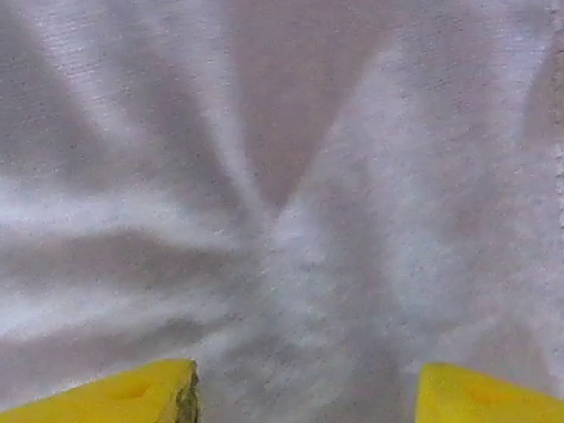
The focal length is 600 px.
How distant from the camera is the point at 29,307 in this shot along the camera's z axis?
10.2 centimetres

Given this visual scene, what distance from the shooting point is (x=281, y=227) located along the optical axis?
0.332 ft

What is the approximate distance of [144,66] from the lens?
0.291 ft

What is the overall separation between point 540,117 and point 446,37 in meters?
0.022

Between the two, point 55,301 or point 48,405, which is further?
point 55,301

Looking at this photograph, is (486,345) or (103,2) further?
(486,345)

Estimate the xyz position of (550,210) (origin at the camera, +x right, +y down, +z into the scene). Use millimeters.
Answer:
(48, 0, 105)

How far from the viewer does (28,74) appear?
0.088m

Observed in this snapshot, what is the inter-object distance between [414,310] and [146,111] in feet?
0.194

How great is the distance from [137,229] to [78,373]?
0.030 meters

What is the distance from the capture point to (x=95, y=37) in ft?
0.283

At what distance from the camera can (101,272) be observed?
0.331 feet

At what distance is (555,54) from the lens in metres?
0.093

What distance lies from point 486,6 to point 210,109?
4.5 cm

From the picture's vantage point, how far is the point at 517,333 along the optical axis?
0.377ft

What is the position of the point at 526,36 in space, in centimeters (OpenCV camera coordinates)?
(3.9, -2.8, 9.2)

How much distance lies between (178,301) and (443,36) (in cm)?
6.2

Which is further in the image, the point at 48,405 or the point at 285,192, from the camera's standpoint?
the point at 285,192

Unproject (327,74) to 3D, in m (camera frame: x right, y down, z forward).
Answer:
(0.007, -0.021, 0.092)

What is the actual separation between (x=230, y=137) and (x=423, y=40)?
0.110 feet

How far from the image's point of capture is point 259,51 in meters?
0.089
